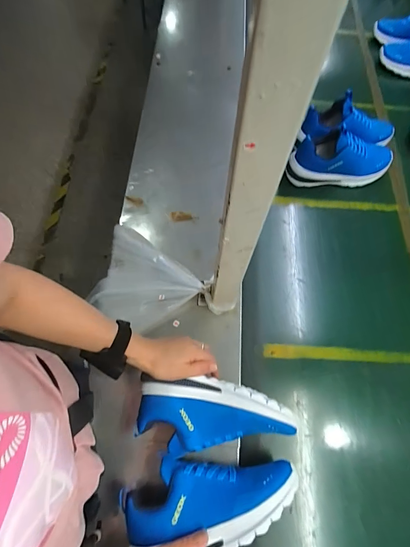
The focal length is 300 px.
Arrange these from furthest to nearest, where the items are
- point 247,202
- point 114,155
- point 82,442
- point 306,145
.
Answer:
point 114,155, point 306,145, point 82,442, point 247,202

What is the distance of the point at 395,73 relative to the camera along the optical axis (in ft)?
3.280

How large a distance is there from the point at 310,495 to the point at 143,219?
595mm

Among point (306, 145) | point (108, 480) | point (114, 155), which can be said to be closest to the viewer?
point (108, 480)

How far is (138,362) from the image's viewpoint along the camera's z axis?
42.2 centimetres

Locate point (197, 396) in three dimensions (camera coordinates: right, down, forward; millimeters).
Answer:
(-11, 181, 446)

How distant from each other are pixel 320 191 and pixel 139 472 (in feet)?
2.342

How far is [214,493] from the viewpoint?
1.334 feet

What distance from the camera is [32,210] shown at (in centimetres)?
147.4

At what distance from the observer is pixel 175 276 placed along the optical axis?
0.584 m

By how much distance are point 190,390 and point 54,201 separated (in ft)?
4.507

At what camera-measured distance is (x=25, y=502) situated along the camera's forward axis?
21.4 cm

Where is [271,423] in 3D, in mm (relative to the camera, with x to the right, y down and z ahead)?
(96, 218, 440)

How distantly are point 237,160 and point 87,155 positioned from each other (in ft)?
5.296

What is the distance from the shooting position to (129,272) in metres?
0.593

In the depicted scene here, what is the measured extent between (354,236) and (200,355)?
1.671 ft

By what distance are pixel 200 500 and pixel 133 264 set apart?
401 mm

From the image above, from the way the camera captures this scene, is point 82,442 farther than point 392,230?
No

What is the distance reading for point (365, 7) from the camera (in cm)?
132.4

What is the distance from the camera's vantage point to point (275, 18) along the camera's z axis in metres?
0.143

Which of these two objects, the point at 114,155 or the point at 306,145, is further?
the point at 114,155

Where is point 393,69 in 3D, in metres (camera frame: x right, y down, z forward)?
(0.620, -0.670, 0.995)

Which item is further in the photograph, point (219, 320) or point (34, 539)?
point (219, 320)
